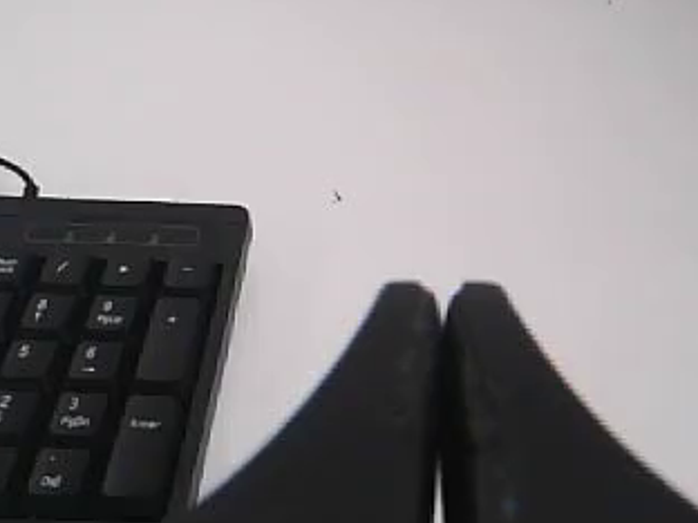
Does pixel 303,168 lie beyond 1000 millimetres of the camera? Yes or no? no
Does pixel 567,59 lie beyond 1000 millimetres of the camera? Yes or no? no
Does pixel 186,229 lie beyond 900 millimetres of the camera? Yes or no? no
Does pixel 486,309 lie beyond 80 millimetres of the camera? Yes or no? yes
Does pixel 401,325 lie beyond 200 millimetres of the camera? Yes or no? no
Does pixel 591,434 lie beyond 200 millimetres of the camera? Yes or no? no
